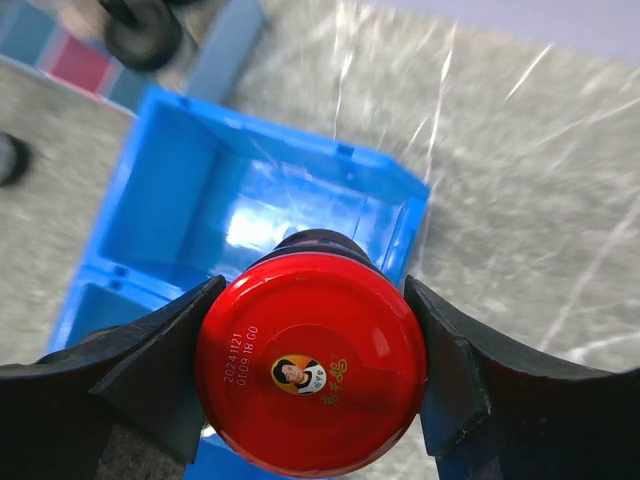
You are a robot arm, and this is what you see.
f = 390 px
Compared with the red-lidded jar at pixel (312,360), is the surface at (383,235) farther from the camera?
yep
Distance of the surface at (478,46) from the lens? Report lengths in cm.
38.6 centimetres
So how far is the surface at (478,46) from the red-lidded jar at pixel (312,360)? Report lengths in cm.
39.2 centimetres
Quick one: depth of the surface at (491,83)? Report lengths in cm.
38.0 centimetres
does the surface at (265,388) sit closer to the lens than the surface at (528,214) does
yep
